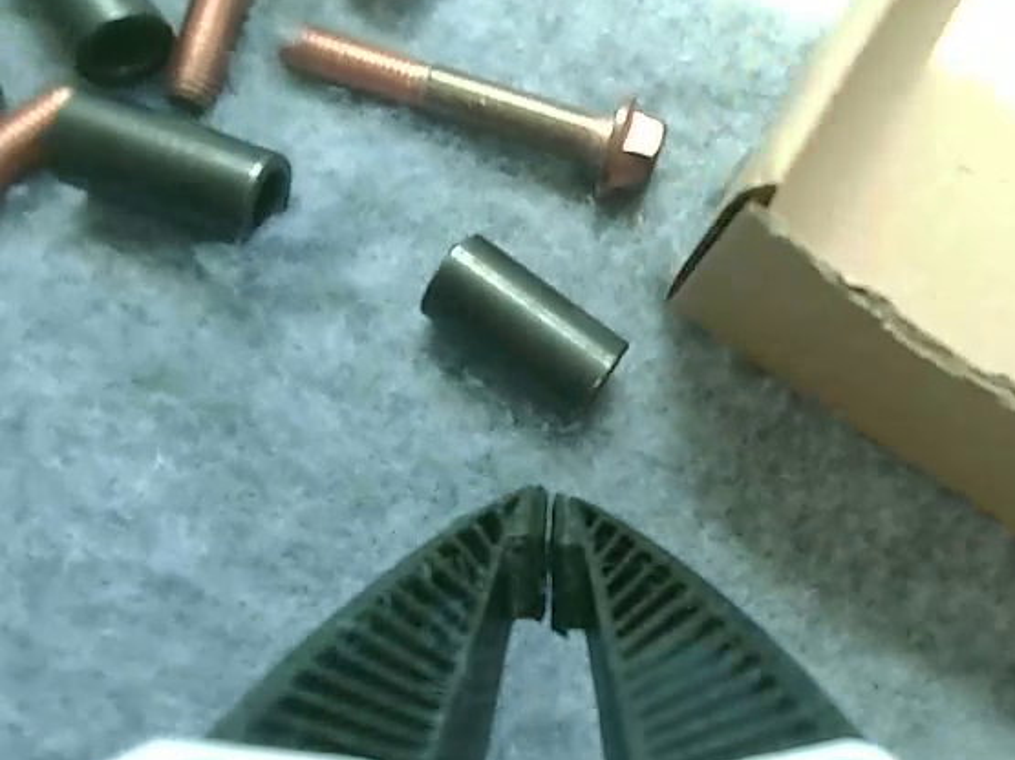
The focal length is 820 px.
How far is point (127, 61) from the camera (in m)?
0.151
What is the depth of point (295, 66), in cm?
15.8
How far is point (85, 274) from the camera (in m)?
0.144
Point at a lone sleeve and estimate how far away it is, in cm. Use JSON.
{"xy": [525, 320], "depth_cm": 13.9}
